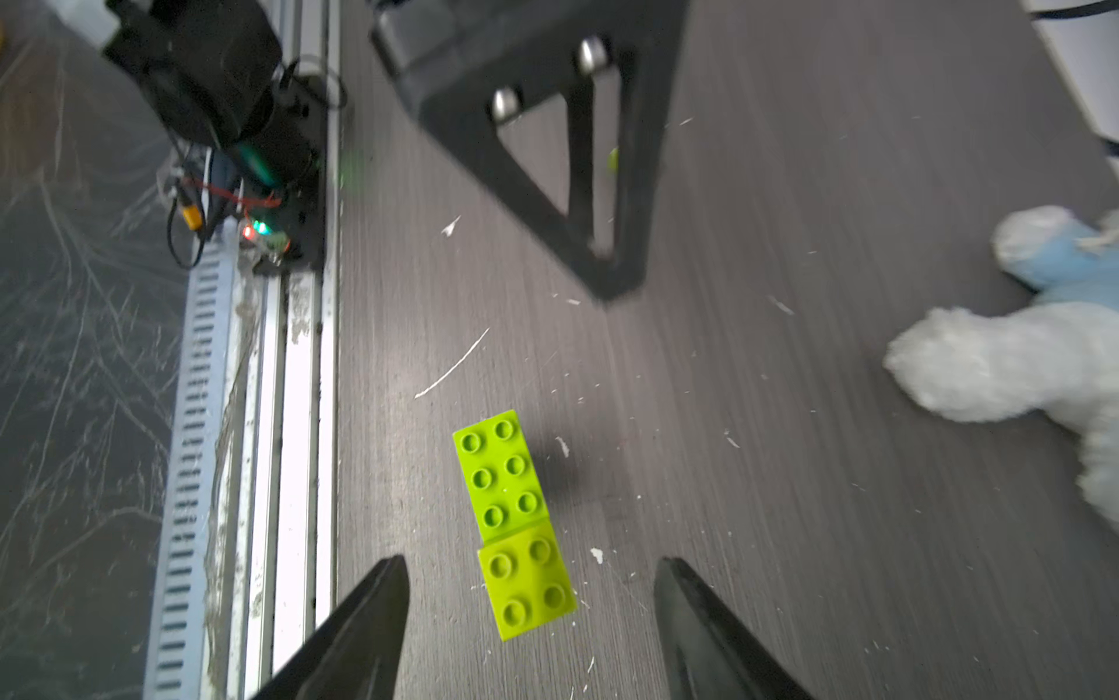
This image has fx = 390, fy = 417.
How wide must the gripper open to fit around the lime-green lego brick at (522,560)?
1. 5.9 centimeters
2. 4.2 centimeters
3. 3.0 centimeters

3

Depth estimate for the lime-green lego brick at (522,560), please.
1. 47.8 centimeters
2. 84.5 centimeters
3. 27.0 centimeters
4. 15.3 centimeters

4

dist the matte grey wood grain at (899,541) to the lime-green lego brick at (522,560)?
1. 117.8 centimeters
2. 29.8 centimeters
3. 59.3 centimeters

2

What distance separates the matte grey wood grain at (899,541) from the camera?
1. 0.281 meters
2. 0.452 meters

1

